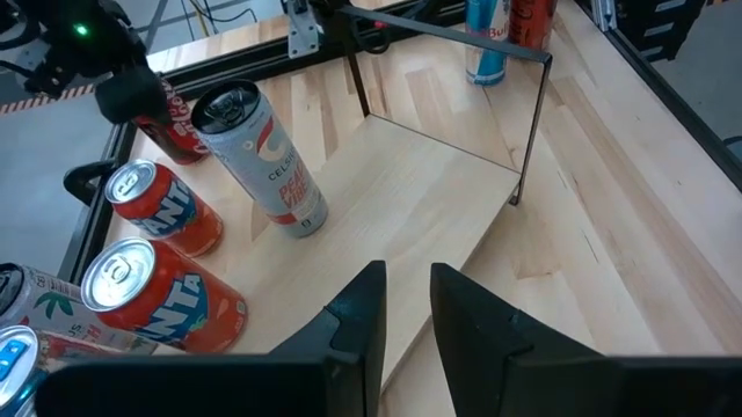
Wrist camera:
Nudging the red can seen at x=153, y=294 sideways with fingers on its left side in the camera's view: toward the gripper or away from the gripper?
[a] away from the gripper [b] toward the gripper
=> b
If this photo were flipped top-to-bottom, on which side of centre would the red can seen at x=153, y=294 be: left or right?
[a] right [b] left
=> b
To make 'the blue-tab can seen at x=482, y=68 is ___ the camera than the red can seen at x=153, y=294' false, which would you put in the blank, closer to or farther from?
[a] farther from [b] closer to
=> b
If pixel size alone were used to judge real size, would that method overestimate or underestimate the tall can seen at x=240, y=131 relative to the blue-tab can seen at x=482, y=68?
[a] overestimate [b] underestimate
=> a
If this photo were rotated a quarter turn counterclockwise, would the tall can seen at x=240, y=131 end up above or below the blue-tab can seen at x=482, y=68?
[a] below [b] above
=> a
